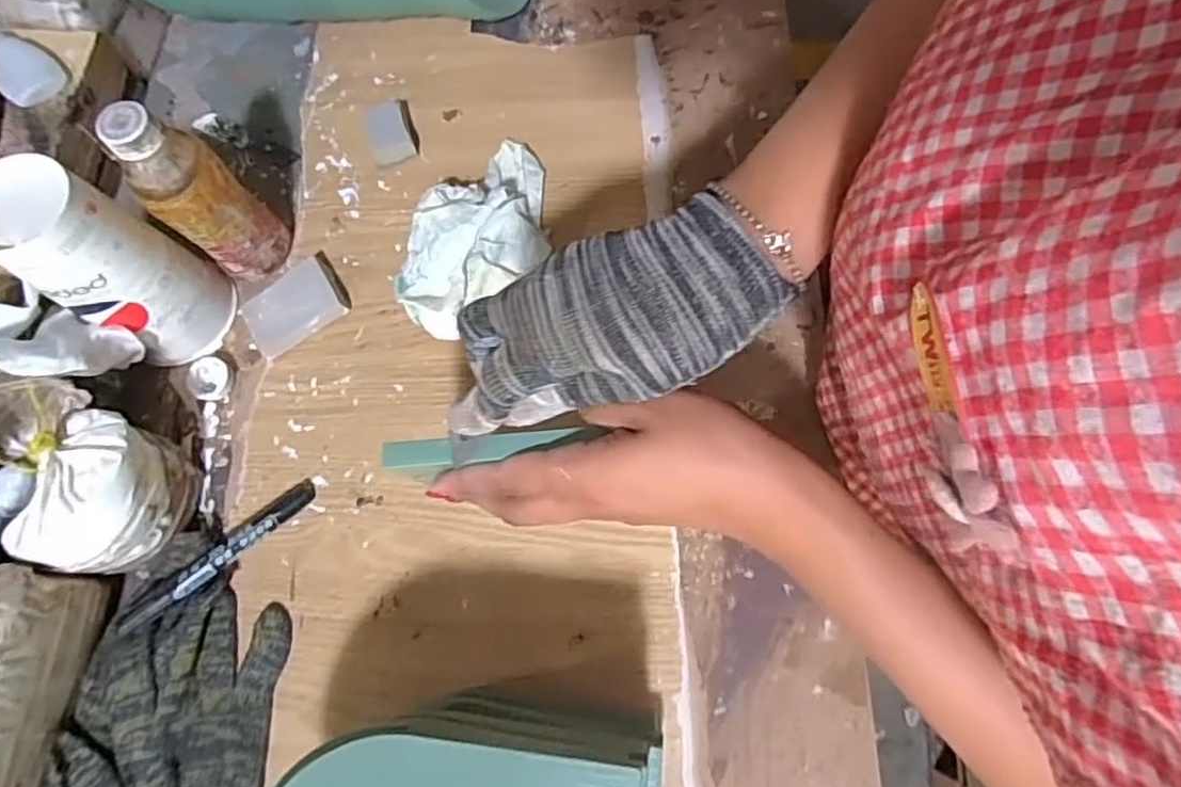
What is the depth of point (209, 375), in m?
0.50
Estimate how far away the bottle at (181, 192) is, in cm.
47.0
